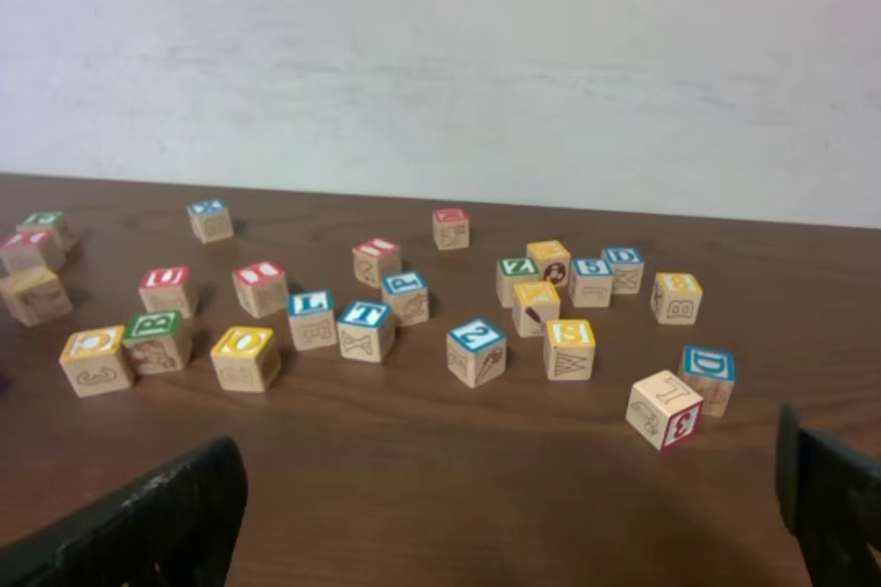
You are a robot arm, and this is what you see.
Which way does the block at [663, 414] slide in the picture if it's pulled away from the cube at [93, 361], right or left? Answer in JSON.
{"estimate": "right"}
Would 'it's to the right of the cube at [93, 361]' be a correct hint for locating the block at [663, 414] in this photo? Answer in JSON.
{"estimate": "yes"}
